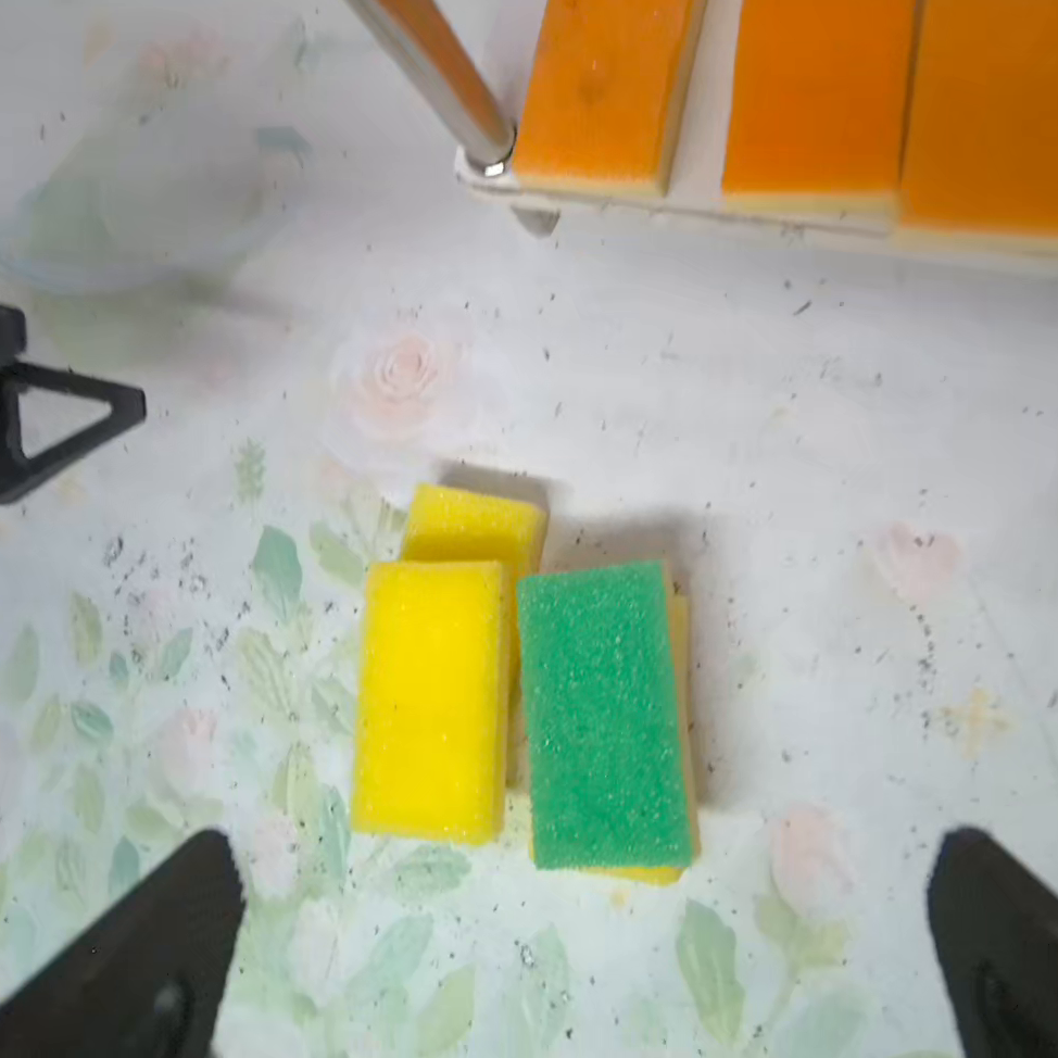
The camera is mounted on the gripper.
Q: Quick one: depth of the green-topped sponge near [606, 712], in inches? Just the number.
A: 12.4
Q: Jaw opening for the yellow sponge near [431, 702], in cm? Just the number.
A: 7.4
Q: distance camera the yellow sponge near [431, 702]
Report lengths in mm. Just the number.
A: 335
